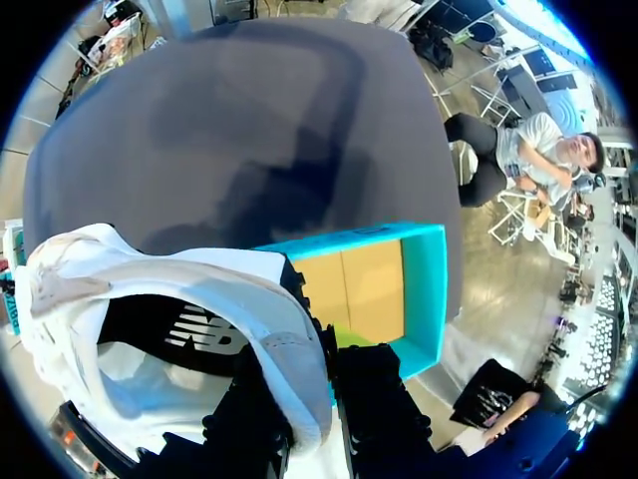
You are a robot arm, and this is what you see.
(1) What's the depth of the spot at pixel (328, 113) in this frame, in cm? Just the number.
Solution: 38.7
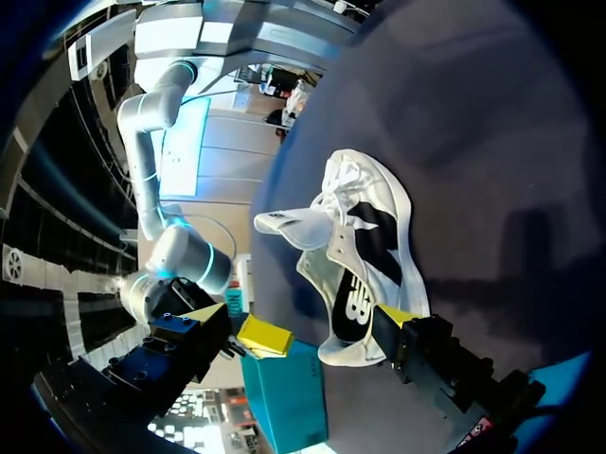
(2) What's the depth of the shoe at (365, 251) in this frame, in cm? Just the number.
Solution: 18.6
